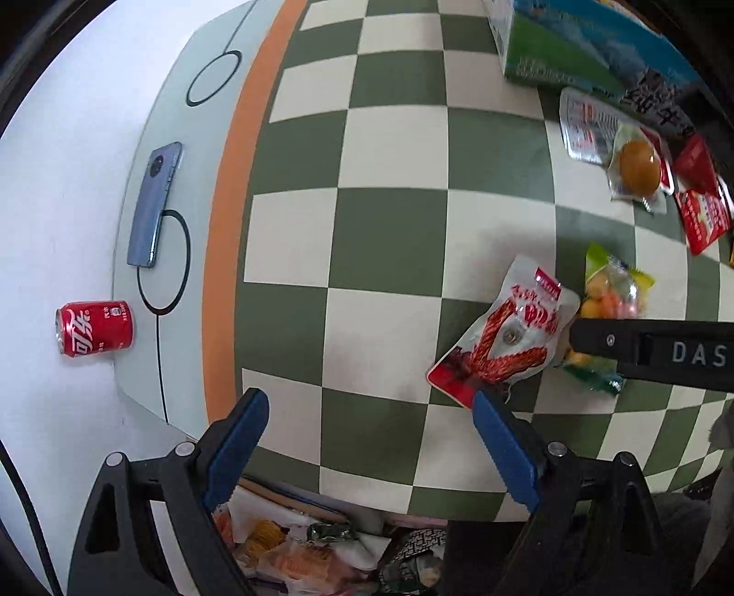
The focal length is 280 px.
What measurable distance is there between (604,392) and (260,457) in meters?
0.29

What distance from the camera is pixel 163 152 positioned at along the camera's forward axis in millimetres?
230

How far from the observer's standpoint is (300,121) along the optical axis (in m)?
0.19

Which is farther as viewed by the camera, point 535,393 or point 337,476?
point 337,476

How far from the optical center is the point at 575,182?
0.465ft

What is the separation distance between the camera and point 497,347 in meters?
0.15

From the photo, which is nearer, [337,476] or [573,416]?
[573,416]

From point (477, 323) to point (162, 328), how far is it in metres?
0.29

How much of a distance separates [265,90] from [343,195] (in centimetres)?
15.1

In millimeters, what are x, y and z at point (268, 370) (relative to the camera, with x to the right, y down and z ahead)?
(-77, 47, 208)

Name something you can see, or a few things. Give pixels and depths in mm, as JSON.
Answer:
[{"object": "checkered mat", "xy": [390, 229], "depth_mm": 177}]

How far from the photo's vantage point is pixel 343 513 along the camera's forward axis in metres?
0.49

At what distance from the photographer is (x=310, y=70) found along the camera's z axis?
0.18 m

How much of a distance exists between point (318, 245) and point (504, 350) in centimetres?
13.9

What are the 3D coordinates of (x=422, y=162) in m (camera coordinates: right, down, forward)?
(0.037, -0.099, 0.168)

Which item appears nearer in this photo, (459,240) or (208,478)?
(208,478)

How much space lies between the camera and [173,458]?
6.1 centimetres

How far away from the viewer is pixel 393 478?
0.19 metres
